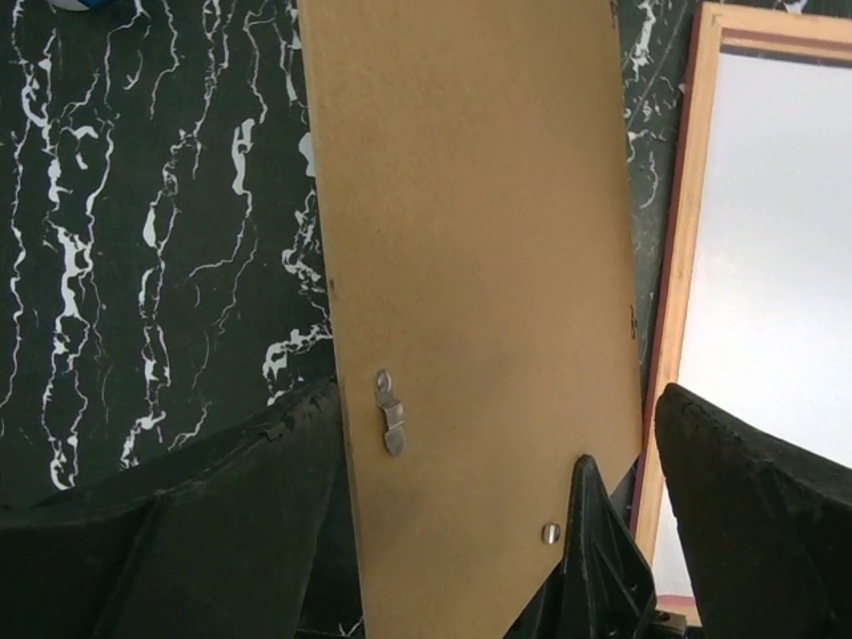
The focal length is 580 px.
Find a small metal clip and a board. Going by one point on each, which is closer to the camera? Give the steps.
Small metal clip: pixel (390, 405), depth ≈ 15.7 cm
Board: pixel (465, 87), depth ≈ 19.5 cm
Compare the depths: 15.7 < 19.5
Closer: small metal clip
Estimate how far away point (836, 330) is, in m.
0.423
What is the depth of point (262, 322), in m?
0.411
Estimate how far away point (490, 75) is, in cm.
21.2
